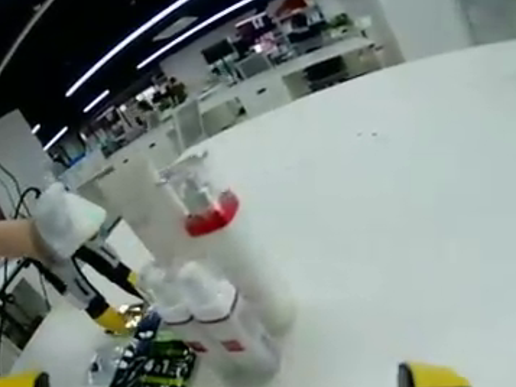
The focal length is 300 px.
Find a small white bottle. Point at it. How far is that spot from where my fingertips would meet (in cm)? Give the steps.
Where the fingertips would meet: at (248, 360), depth ≈ 12.8 cm
Small white bottle: at (220, 311), depth ≈ 19.1 cm
Forward = object depth - fingertip depth = 19.1 - 12.8 = 6.3 cm
Right of the fingertips ≈ -1.3 cm
Down from the fingertips ≈ -0.8 cm
Straight-line distance = √(forward² + right² + down²) = √(6.3² + (-1.3)² + (-0.8)²) = 6.5 cm
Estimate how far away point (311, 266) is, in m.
0.308
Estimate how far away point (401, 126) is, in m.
0.445
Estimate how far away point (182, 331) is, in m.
0.215
